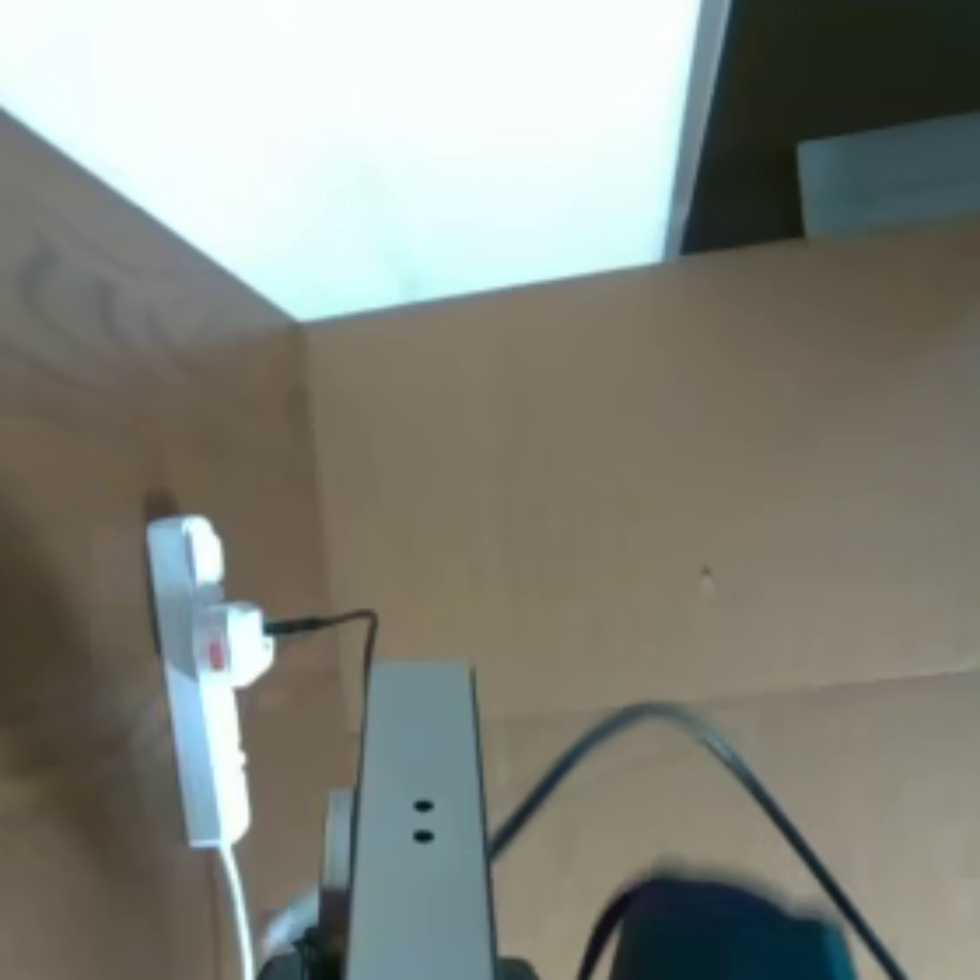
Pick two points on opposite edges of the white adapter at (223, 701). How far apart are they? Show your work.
Actual span: about 20.8 cm
Opposite edges: (197, 514), (242, 833)
Apparent span = sqrt((242 - 197)^2 + (833 - 514)^2) = 322 px
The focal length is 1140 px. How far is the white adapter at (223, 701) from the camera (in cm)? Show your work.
Depth = focal length * actual span / apparent span = 1140 * 20.8 / 322 = 73.6 cm
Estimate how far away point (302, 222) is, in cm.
83.6
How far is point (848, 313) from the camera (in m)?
1.032
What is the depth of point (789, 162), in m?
1.059
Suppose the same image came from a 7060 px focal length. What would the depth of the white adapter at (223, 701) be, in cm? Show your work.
Depth = focal length * actual span / apparent span = 7060 * 20.8 / 322 = 456.0 cm
